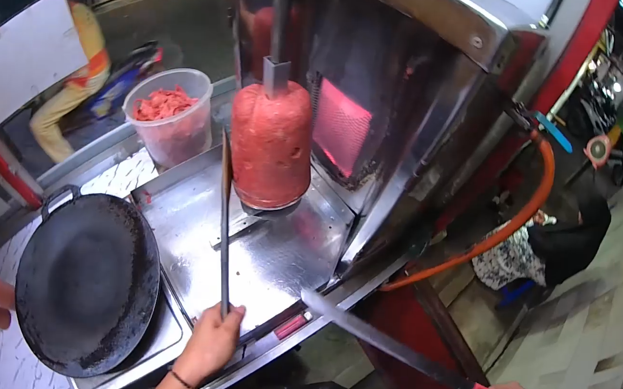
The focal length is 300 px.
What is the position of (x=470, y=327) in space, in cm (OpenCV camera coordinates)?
(106.9, 83.0, 158.4)

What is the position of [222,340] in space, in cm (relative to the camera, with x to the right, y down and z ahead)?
(-10.9, 17.9, 32.0)

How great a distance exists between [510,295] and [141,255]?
7.847 ft

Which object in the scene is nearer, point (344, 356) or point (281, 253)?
point (281, 253)

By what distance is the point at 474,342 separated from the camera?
5.002 ft

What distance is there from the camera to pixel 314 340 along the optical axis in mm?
1340

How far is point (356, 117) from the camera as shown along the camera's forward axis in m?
0.44

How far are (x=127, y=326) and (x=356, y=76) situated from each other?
1.672 feet

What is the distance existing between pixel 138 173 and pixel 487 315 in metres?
2.17

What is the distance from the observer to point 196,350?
30.8 centimetres

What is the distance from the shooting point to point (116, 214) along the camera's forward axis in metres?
0.45

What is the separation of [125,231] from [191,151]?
1.016 feet

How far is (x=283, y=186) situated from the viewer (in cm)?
44.3

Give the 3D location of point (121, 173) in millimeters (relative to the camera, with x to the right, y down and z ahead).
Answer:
(-514, -71, 681)

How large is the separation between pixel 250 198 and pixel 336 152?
7.52 inches

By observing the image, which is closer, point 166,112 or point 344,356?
point 166,112

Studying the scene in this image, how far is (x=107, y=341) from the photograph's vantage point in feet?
1.08

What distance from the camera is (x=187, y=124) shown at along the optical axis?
608 millimetres

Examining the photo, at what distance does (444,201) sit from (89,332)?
689 millimetres

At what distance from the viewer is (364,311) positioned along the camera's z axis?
107.1cm
